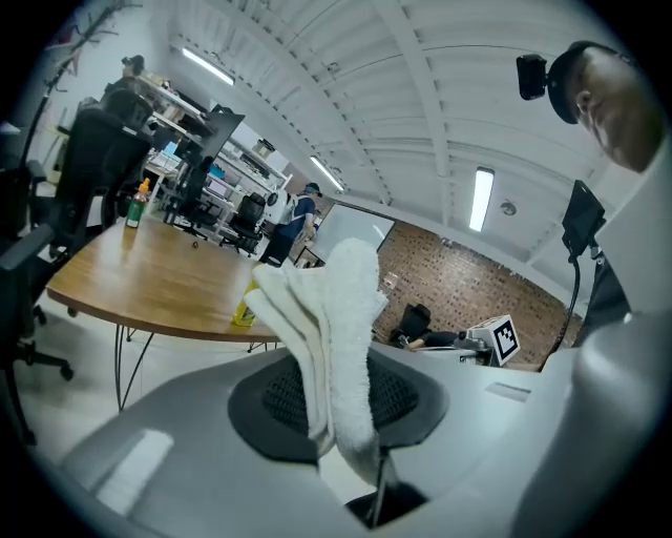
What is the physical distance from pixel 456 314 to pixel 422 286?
2.582 ft

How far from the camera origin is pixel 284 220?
1.801 m

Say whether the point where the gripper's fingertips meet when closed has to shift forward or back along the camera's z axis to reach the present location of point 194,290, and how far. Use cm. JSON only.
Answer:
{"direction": "forward", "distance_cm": 26.0}

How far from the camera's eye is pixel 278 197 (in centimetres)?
168.5

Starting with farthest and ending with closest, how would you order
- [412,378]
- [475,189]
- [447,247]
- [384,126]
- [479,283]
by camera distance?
[447,247], [479,283], [384,126], [475,189], [412,378]

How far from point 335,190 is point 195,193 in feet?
12.598

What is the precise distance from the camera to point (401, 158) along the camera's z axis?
2208mm

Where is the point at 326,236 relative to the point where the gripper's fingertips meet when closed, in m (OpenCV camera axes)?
(-0.144, -0.485, 2.203)

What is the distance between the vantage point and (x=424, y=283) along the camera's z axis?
274.4 centimetres

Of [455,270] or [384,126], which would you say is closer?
[384,126]

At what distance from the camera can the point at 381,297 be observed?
9.121 ft

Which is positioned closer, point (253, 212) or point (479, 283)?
point (479, 283)

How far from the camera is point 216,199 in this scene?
2283 mm

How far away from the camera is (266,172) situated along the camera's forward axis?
3.204 metres

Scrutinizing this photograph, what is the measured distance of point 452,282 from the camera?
8.140 ft

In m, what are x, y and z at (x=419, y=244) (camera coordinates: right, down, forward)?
(1.722, -0.447, 3.007)

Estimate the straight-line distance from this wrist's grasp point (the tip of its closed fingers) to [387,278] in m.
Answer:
2.954

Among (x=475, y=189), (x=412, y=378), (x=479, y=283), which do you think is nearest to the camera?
(x=412, y=378)

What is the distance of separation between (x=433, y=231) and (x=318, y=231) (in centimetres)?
230.9

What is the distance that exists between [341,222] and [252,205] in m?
1.819

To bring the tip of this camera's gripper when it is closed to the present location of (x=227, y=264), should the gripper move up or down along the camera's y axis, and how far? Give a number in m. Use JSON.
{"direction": "up", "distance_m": 0.062}

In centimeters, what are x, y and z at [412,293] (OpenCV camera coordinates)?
(145.6, 52.3, 281.1)

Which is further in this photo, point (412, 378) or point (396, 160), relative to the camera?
point (396, 160)

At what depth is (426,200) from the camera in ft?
9.201

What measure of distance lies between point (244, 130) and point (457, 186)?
472.2 centimetres

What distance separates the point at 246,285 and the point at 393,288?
8.758 feet

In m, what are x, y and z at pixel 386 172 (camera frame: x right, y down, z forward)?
(1.032, -1.868, 2.825)
